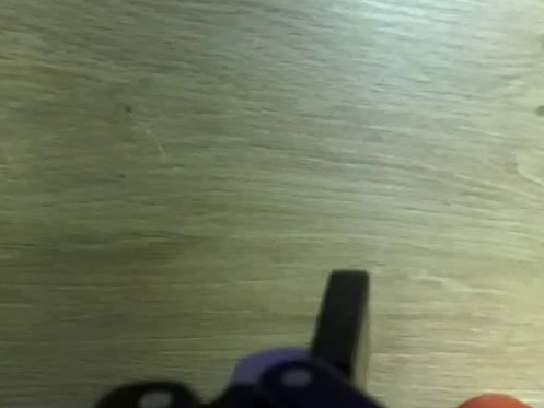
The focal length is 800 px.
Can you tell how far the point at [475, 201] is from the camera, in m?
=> ~0.348 m
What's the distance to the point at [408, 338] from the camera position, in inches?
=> ~14.0 in
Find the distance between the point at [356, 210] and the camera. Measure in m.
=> ~0.343 m
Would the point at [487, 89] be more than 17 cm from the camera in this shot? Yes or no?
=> yes
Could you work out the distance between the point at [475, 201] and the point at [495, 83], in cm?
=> ~5.2 cm
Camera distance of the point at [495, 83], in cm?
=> ~33.9 cm
